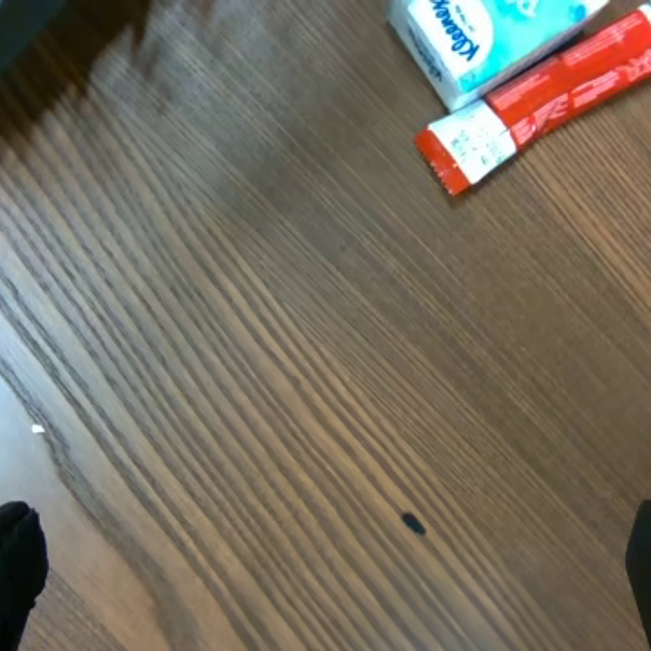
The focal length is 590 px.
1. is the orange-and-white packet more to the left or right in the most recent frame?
right
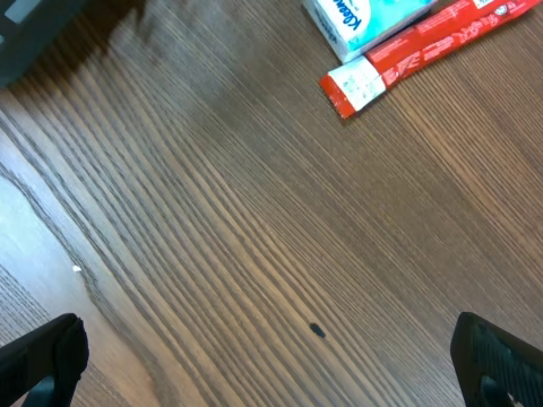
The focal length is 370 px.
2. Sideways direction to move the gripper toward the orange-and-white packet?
right
